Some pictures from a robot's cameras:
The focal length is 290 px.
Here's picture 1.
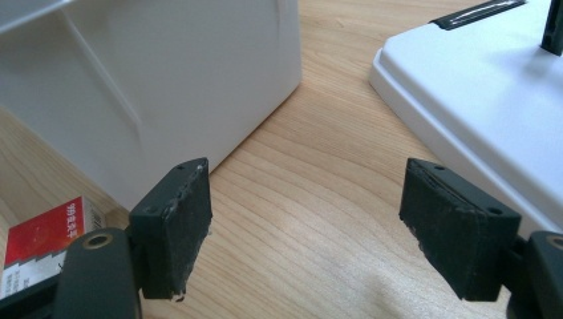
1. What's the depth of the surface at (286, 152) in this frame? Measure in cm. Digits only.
19.2
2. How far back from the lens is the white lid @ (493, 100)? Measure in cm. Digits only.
15.8
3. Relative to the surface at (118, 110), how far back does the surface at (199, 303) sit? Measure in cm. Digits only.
2.4
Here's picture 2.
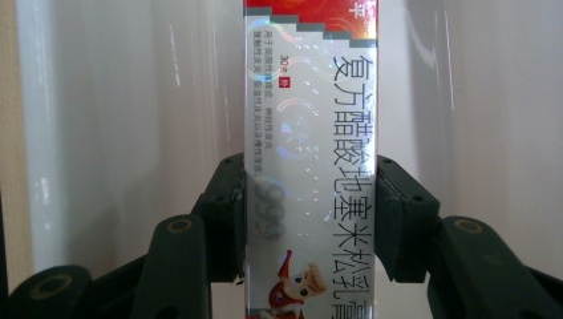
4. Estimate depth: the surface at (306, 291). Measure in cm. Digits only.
8.6
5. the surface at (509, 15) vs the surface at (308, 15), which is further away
surface at (509, 15)
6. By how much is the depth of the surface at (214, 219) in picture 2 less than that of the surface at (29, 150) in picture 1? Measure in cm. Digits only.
16.0
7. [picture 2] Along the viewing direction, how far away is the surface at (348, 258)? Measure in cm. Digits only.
8.5
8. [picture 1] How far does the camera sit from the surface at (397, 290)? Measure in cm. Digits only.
13.1
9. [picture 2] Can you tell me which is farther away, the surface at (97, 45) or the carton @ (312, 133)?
surface at (97, 45)
